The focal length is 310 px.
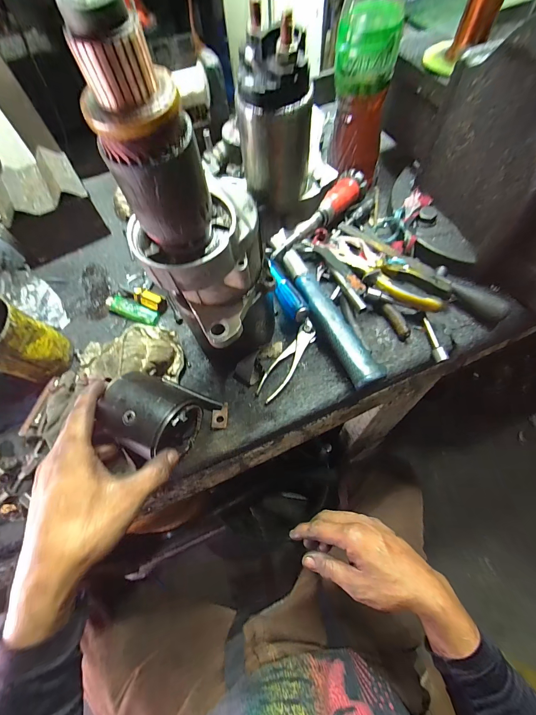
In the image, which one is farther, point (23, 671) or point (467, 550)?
point (467, 550)

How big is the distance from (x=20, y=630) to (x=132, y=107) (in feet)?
1.082

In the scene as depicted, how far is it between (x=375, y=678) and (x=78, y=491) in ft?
1.369

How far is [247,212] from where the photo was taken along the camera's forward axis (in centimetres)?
25.6

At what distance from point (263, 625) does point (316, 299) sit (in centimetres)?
49.9

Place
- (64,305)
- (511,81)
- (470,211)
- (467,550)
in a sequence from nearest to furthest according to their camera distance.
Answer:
1. (511,81)
2. (470,211)
3. (64,305)
4. (467,550)

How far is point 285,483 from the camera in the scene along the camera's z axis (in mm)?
825

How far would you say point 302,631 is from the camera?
1.448ft

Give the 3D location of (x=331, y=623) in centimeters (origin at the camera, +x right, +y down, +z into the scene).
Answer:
(9.8, 40.8, 45.1)

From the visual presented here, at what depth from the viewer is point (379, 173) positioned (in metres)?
0.565

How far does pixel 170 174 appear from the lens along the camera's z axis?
17.5cm

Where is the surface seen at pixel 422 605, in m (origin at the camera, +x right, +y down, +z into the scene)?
(0.149, 0.240, 0.284)

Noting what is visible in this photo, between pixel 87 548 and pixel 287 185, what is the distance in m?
0.325

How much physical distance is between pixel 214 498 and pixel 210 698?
343 mm

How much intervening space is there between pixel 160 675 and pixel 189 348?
0.479 m

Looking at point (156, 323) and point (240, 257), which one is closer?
point (240, 257)

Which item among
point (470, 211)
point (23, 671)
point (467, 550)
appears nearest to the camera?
point (23, 671)

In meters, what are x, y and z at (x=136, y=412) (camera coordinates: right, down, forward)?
(-0.132, 0.056, 0.304)

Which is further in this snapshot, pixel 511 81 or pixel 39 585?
pixel 511 81

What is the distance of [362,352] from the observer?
36.5 cm

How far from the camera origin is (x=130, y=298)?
0.447 metres

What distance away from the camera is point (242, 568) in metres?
0.981

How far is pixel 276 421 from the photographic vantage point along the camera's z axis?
1.202 ft
